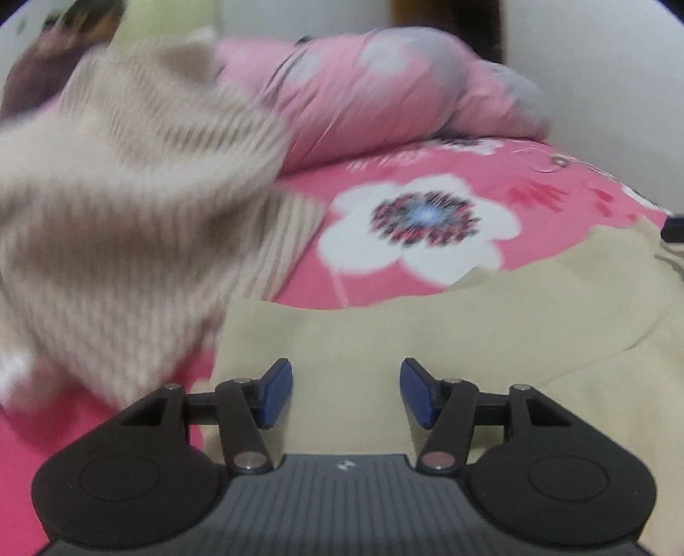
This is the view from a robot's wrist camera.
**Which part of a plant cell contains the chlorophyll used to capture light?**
The chloroplasts contain the chlorophyll that captures light.

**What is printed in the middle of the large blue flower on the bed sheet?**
The large flower on the sheet has white petals, not blue ones, and its middle is a ring of dark and reddish marks around a pale blue centre.

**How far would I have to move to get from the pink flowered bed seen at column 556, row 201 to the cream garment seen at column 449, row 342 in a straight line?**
41.7 centimeters

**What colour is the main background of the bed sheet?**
The main background of the bed sheet is pink.

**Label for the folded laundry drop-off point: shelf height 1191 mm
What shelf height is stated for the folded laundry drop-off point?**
1191 mm

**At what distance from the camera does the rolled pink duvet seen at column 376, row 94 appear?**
44.4 centimeters

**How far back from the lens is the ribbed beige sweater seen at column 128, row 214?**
16.2 centimeters

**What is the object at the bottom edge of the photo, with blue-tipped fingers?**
A robotic gripper

